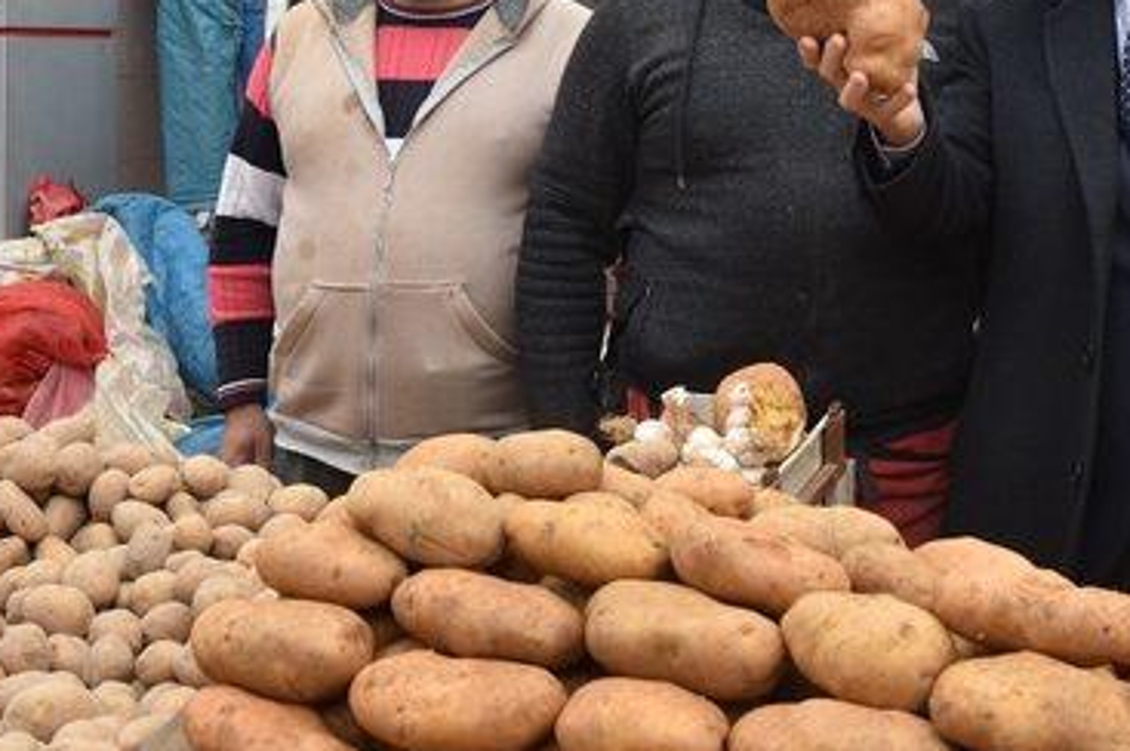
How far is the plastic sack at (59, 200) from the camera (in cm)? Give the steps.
Edges: (26, 203), (86, 203)
Actual size ≈ 24.7 cm
Apparent size = 86 − 26 = 60 px
Focal length ≈ 1750 px
Distance from the camera = focal length × actual size / apparent size = 1750 × 24.7 / 60 = 720.4 cm
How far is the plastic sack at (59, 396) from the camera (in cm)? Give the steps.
Edges: (30, 396), (92, 396)
Actual size ≈ 20.5 cm
Apparent size = 92 − 30 = 62 px
Distance from the camera = focal length × actual size / apparent size = 1750 × 20.5 / 62 = 578.6 cm
